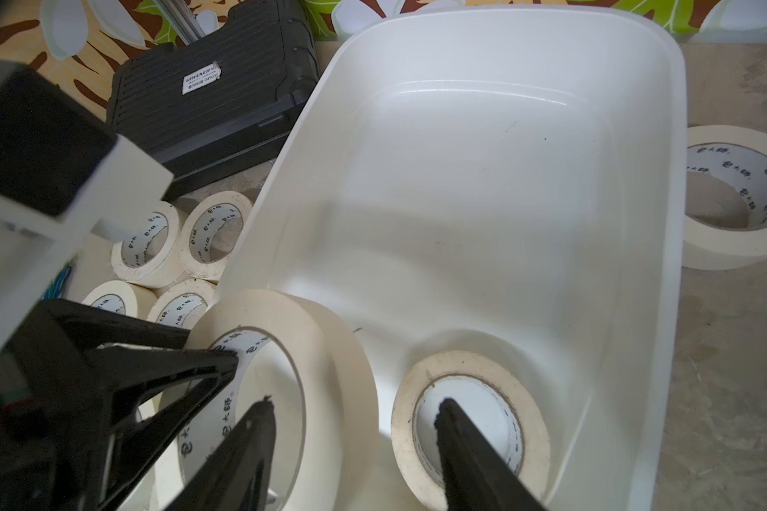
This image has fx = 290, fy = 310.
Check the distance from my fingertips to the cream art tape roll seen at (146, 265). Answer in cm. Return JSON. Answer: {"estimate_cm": 40.7}
